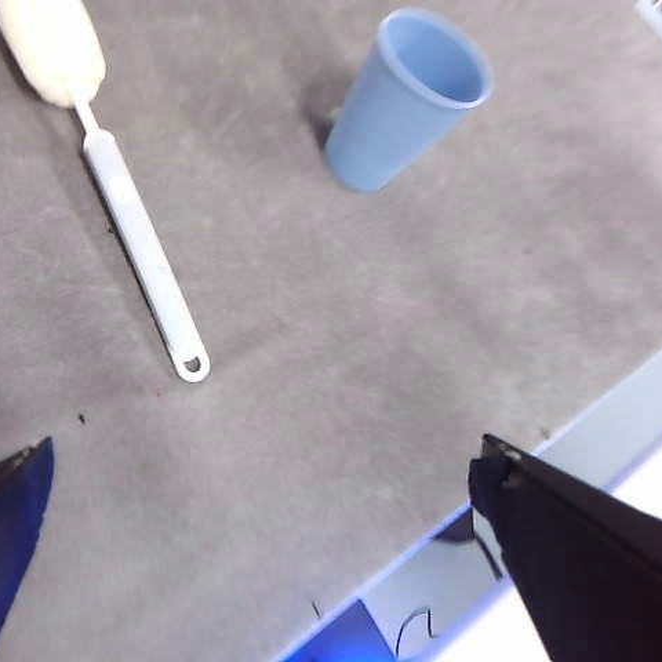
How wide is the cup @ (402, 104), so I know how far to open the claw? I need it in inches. 2.8 inches wide.
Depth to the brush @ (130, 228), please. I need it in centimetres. Close to 37.4 centimetres.
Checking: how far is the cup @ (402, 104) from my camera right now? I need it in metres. About 0.402 metres.
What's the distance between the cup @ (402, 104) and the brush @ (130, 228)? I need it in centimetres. The distance is about 19.0 centimetres.
